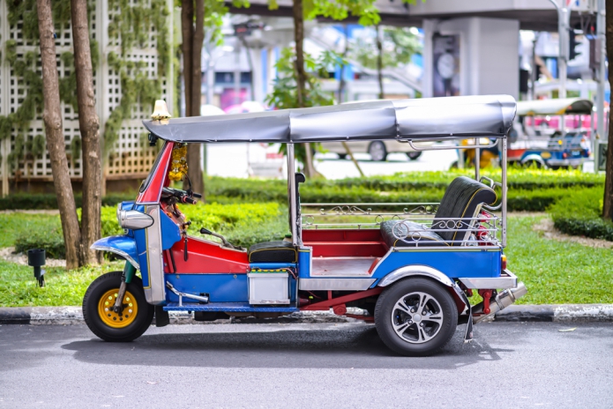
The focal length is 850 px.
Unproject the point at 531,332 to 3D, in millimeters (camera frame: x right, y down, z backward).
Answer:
(1995, 1139, -7547)

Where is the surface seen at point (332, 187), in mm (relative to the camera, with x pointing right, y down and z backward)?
(504, -339, -16750)

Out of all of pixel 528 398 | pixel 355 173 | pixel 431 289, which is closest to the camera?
pixel 528 398

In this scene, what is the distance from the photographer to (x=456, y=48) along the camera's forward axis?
1244 inches

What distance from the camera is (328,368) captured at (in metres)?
6.44

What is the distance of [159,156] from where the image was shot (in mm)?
6934

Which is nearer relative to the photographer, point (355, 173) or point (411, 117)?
point (411, 117)

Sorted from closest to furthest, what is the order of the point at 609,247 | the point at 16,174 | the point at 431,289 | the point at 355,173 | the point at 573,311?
the point at 431,289
the point at 573,311
the point at 609,247
the point at 16,174
the point at 355,173

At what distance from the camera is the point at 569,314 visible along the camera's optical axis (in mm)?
7930

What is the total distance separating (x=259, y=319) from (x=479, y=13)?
24.3 metres

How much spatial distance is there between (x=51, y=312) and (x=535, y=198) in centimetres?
990

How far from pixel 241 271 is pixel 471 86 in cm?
2562

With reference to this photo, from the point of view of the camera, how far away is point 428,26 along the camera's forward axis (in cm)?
3203

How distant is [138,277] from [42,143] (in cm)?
935

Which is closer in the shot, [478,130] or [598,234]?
[478,130]

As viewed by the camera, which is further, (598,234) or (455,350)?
(598,234)

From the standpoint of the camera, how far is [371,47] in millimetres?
48781

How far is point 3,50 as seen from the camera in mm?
15547

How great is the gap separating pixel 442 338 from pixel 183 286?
212 cm

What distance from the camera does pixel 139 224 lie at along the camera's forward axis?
6766mm

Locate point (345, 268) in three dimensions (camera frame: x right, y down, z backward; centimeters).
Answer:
(33, 55, -726)

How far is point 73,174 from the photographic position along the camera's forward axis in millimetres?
15789

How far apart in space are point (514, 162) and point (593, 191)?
30.4 feet
